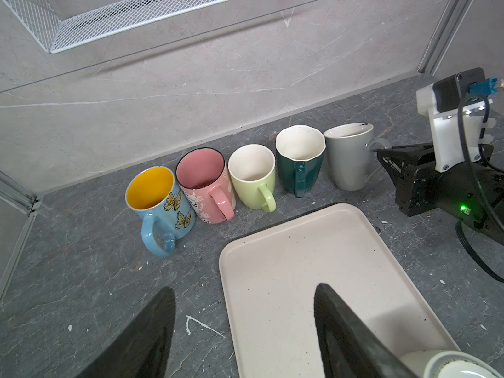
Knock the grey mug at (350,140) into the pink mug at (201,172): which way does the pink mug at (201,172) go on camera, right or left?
left
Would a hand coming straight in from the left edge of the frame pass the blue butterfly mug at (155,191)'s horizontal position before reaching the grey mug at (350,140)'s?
yes
